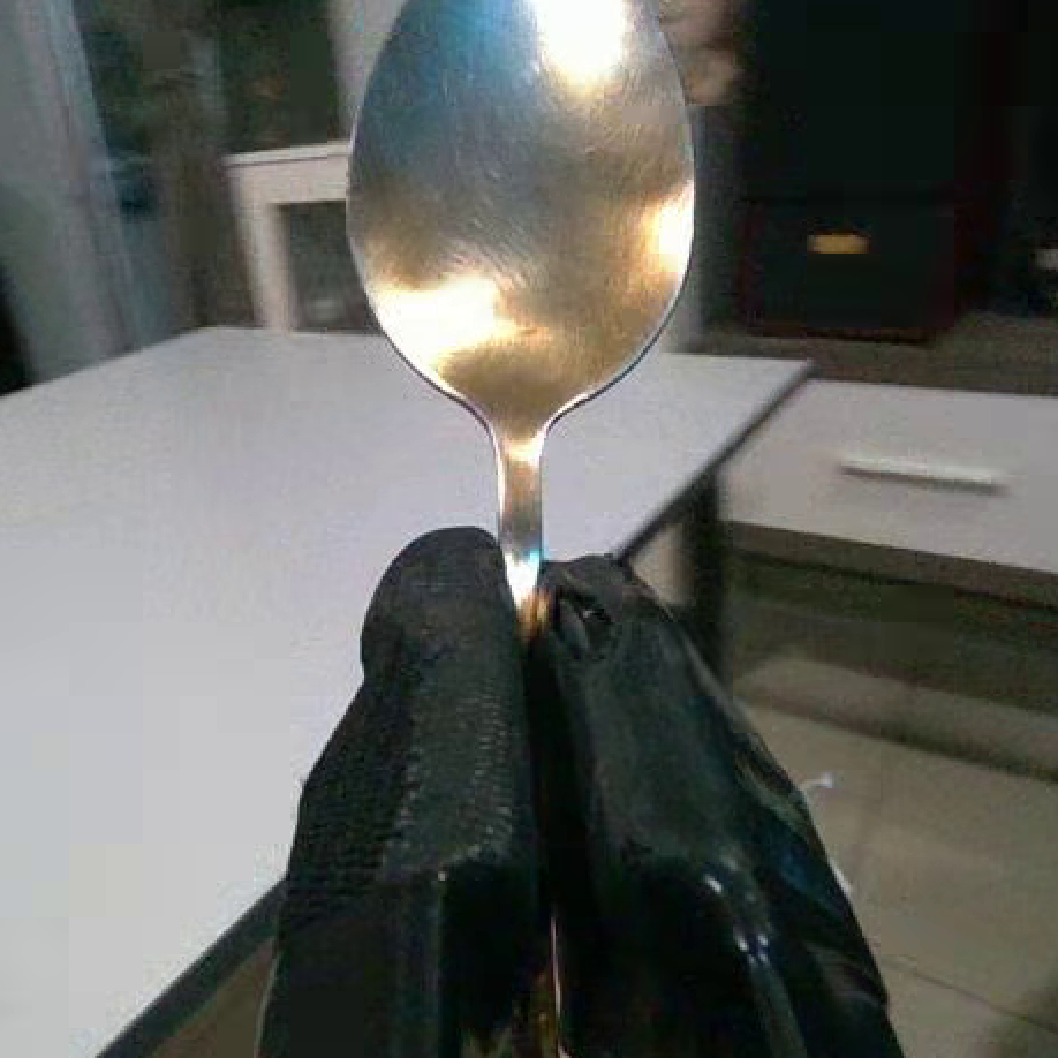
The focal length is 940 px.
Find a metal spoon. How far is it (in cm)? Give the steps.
Position in the image: (524, 178)
Edge pixels: (367, 299), (678, 299)
Span in the image = 678 - 367 = 311 px
True span ≈ 3.7 cm
Depth = focal length * true span / span in the image = 940 * 3.7 / 311 = 11.2 cm
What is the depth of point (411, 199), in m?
0.11
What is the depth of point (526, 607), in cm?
9.7
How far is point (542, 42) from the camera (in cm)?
10.7
